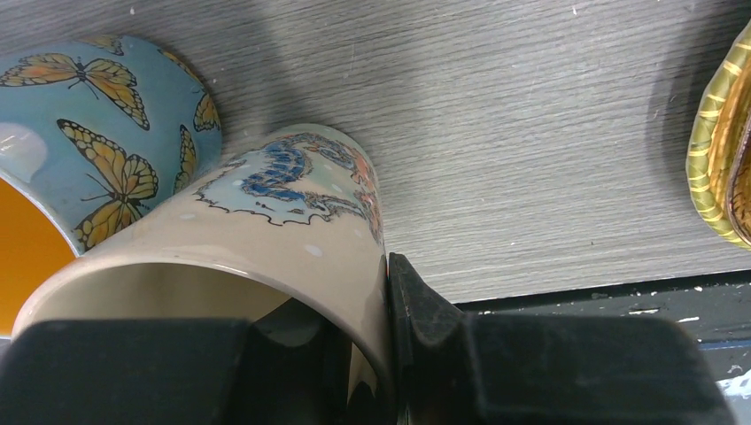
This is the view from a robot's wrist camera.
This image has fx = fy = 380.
[request] With one ping from a sonar on the camera, would it pick up the echo off the blue butterfly mug @ 111,127 after the one off the beige mug @ 264,236?
[reply] yes
[request] To centre the blue butterfly mug @ 111,127 in the photo, should the camera be panned left or right?
[reply] left
[request] Suppose a gust pushed the beige mug @ 264,236 rightward in the camera's view. Would that bring it nearer to the blue butterfly mug @ 111,127 side to side?
[reply] no
[request] If you slide a sheet of paper up over the printed photo from its bottom edge, which of the blue butterfly mug @ 111,127 or the beige mug @ 264,236 gets hidden first?
[reply] the beige mug
